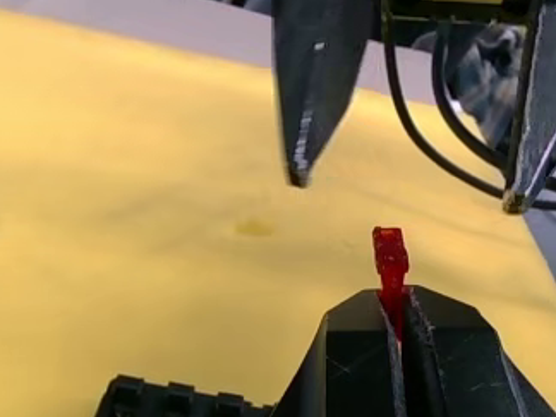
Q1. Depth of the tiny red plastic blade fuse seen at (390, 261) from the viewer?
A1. It's 9.8 cm away.

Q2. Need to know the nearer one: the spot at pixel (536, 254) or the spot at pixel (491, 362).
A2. Pretty sure it's the spot at pixel (491, 362).

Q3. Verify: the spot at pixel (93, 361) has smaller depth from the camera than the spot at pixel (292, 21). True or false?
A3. False.

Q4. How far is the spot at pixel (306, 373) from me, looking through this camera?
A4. Maybe 7.4 cm.

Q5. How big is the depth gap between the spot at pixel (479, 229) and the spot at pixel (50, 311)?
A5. I'd say 11.5 cm.

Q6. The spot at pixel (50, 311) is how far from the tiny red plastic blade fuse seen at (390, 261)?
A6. The distance is about 19.2 cm.

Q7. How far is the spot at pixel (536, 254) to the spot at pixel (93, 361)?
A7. My estimate is 24.0 cm.

